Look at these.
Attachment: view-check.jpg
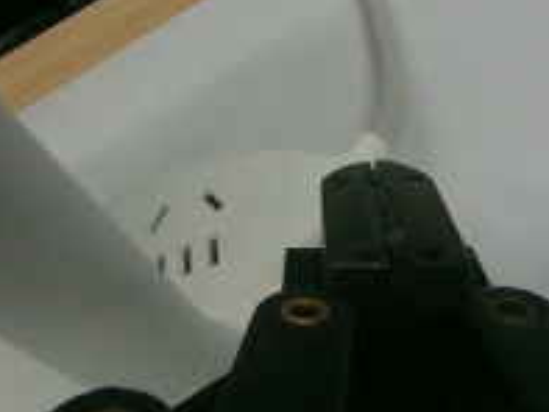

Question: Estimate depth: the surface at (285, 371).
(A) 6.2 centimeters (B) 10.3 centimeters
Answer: A

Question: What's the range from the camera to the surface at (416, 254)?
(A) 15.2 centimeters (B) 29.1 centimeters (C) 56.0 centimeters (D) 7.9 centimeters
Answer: D

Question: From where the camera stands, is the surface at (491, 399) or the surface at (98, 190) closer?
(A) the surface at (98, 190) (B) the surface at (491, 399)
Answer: B

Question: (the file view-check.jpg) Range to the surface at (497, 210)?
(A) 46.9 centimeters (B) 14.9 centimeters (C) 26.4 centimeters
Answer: B

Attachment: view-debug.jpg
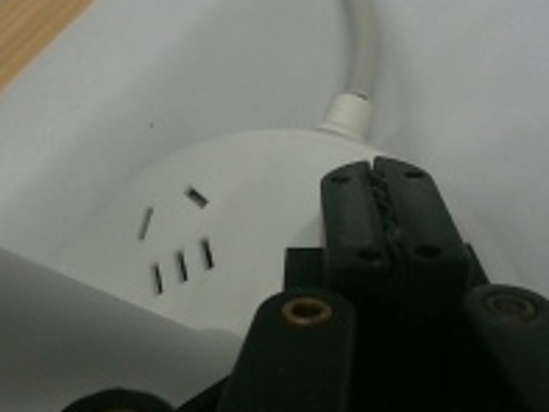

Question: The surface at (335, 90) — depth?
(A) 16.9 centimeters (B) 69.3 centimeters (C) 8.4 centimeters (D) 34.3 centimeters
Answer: A

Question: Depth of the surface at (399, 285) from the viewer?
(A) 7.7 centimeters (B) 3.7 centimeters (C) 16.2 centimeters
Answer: A

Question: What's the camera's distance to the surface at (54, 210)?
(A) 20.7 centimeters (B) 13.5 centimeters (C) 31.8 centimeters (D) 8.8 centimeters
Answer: A

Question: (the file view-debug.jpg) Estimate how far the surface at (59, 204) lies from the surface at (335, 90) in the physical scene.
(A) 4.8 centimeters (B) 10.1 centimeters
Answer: B

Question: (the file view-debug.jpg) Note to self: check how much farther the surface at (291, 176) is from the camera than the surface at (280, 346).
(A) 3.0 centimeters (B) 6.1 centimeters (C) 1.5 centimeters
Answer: B

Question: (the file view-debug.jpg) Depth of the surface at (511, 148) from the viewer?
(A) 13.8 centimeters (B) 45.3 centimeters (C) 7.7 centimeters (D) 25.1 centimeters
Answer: A

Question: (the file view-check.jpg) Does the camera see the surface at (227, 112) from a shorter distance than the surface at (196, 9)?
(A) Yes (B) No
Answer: A

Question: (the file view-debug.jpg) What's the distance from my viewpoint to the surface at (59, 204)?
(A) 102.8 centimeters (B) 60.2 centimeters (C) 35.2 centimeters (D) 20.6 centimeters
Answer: D

